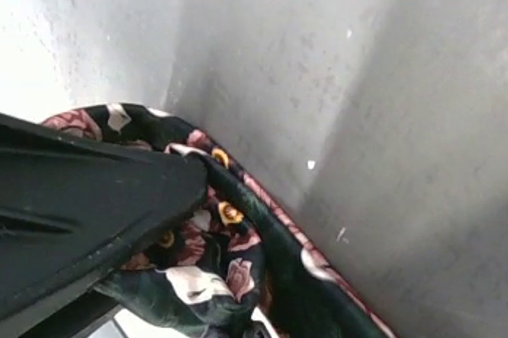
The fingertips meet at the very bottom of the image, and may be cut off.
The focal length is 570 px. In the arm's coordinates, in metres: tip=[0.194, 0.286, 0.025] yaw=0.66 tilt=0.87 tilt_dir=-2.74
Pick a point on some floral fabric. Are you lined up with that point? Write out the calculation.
Floral fabric: at (240, 257)
Spot straight below the gripper: (280, 307)
Gap right in the picture ≈ -0.003 m
Gap up in the picture ≈ 0.022 m
Picture right, in the arm's axes = (cos(yaw), sin(yaw)) = (cos(0.66), sin(0.66)) = (0.790, 0.613)
Picture up, in the arm's axes = (-sin(yaw), cos(yaw)) = (-0.613, 0.790)
Move = gap right × picture right + gap up × picture up = -0.003 × (0.790, 0.613) + 0.022 × (-0.613, 0.790) = (-0.016, 0.016) m
New position = tip + move = (0.194, 0.286) + (-0.016, 0.016) = (0.178, 0.302) m
Length of the move = √((-0.016)² + 0.016²) = 0.023 m
Lined up (within 0.02 m)? 0.023 ≥ 0.02, so no
